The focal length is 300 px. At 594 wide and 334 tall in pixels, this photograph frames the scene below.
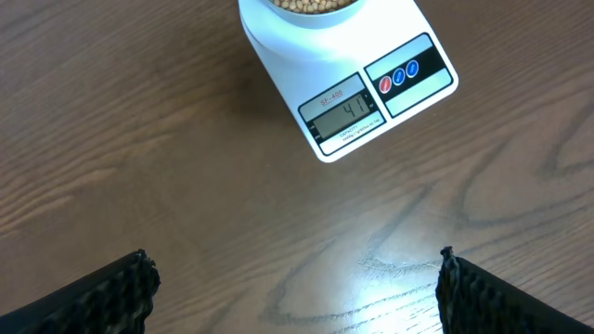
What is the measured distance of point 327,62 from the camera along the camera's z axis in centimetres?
28.2

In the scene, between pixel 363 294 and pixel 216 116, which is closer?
pixel 363 294

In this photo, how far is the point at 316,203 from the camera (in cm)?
30.2

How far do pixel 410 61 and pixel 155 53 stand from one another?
0.874 ft

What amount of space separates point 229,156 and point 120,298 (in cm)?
23.8

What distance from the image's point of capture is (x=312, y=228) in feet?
0.987

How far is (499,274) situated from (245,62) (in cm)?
32.6

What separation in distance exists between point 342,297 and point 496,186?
0.597 feet

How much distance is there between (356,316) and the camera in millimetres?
293

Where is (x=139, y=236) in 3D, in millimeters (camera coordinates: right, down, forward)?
(-170, 73, 319)

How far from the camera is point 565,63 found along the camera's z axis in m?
0.284

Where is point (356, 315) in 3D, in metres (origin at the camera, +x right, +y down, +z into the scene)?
(0.056, 0.144, 0.293)

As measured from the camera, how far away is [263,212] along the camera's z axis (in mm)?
307

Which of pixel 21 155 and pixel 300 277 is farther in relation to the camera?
pixel 21 155

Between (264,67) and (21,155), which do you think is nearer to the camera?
(264,67)

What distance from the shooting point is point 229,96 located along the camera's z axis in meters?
0.316

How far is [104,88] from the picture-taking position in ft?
1.087

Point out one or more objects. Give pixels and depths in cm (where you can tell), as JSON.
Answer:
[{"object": "scale", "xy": [348, 65], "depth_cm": 28.2}, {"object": "bowl", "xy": [311, 12]}]
